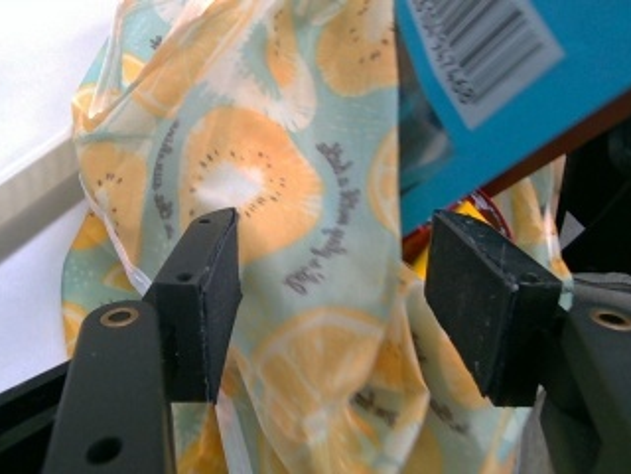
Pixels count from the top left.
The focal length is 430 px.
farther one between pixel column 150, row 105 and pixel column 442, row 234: Pixel column 150, row 105.
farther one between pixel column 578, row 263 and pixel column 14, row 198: Pixel column 578, row 263.
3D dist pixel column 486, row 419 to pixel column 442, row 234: 5.9cm.
